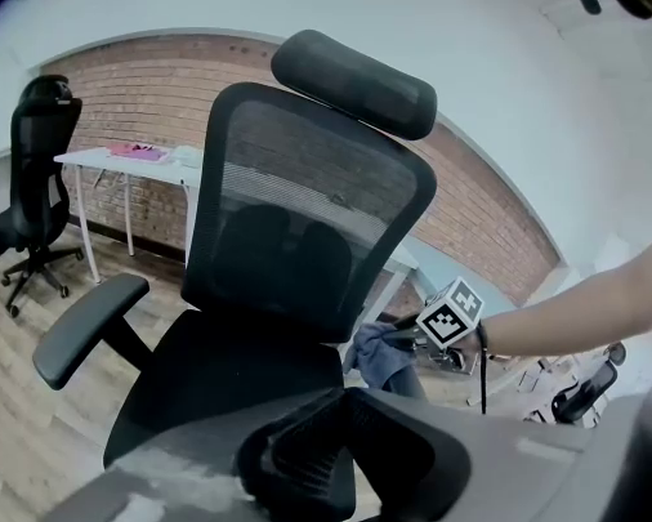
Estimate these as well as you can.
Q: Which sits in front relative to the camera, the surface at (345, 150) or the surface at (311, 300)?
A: surface at (345, 150)
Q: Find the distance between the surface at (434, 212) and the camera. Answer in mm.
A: 1127
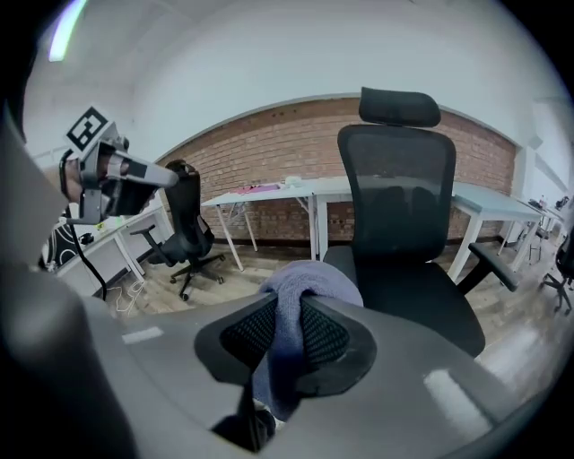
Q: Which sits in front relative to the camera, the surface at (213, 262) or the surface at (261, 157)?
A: surface at (261, 157)
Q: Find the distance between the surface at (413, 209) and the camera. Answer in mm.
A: 400
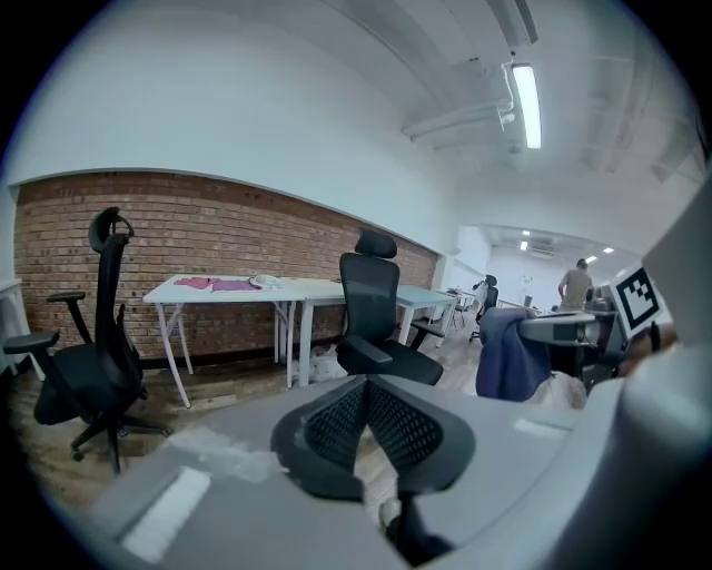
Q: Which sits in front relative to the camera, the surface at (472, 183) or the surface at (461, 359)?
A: surface at (461, 359)
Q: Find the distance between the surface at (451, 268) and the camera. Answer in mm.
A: 3138
